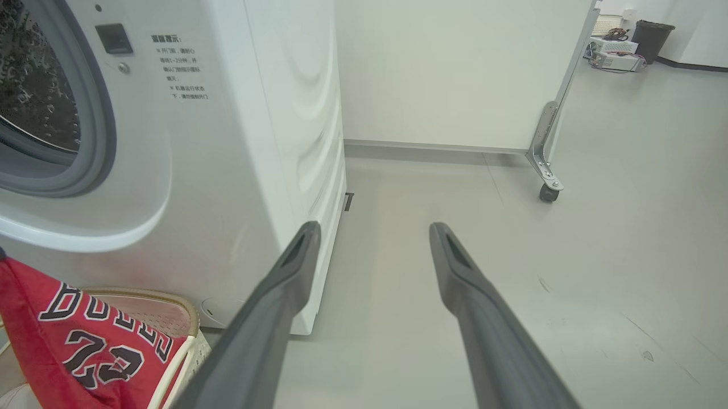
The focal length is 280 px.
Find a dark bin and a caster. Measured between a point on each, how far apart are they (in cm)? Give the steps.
Dark bin: pixel (652, 33), depth ≈ 197.4 cm
Caster: pixel (547, 192), depth ≈ 76.5 cm
Gap in the image plane ≈ 208.7 cm
Depth gap = 197.4 - 76.5 = 120.9 cm
Straight-line distance = √(gap in the image plane² + depth gap²) = √(208.7² + 120.9²) = 241.2 cm
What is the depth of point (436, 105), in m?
0.804
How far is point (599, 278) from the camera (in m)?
0.583
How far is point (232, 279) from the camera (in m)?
0.364
